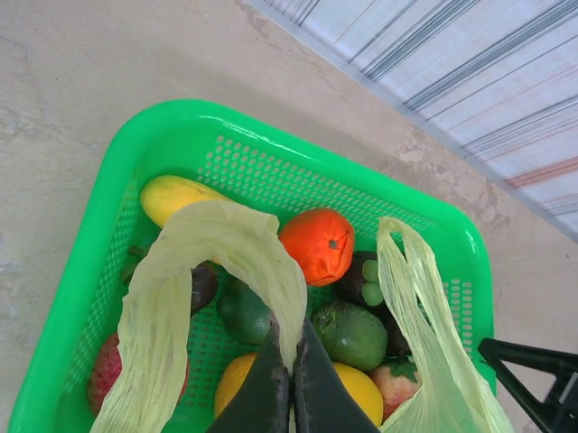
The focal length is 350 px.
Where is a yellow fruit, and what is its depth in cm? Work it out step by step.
Pixel: (358, 383)
Opposite edges: (342, 363), (382, 415)
Apparent size = sqrt((382 - 342)^2 + (415 - 363)^2) = 66 px
Real size ≈ 5.9 cm
Distance = focal length * real size / apparent size = 350 * 5.9 / 66 = 31.3 cm
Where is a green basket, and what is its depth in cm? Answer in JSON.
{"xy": [264, 167], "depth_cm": 29.6}
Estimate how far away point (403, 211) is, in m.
0.348
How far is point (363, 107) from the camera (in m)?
0.472
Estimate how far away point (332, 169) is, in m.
0.299
